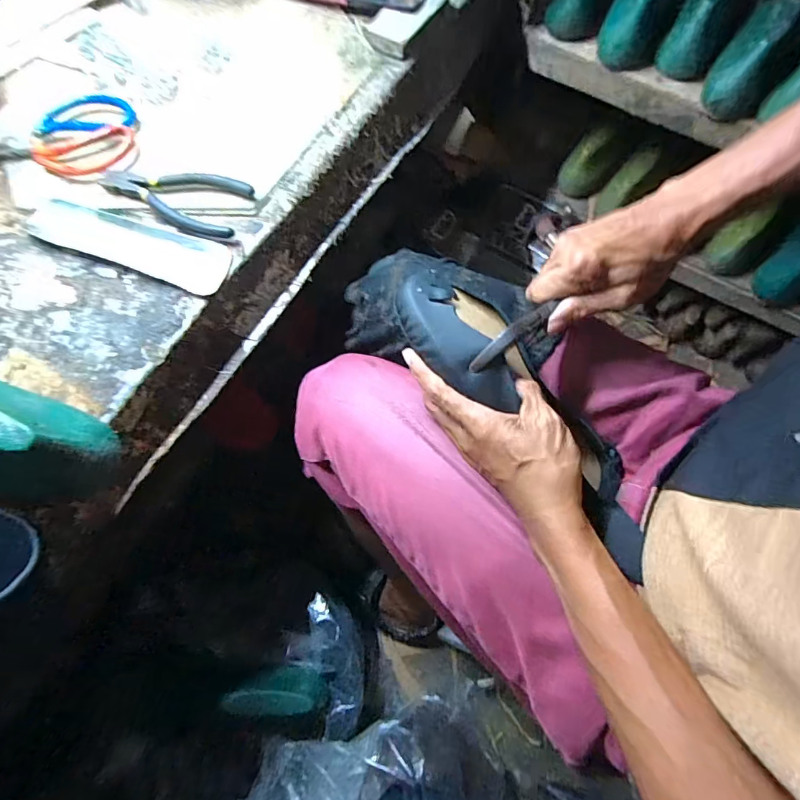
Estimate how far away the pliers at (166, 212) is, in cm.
44.8
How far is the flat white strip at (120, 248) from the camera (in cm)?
43.4
